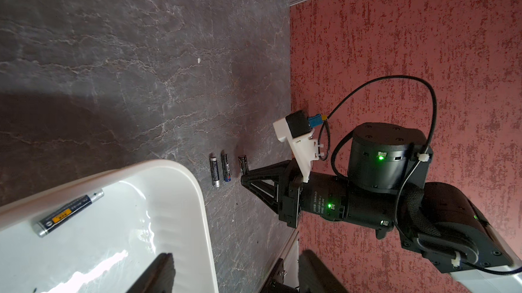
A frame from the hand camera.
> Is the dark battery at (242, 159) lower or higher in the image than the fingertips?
Higher.
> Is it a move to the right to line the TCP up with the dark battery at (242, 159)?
Yes.
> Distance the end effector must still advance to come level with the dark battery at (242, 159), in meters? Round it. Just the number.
0.26
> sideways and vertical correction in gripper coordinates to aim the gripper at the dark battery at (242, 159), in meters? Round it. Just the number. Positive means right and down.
[0.01, 0.10]
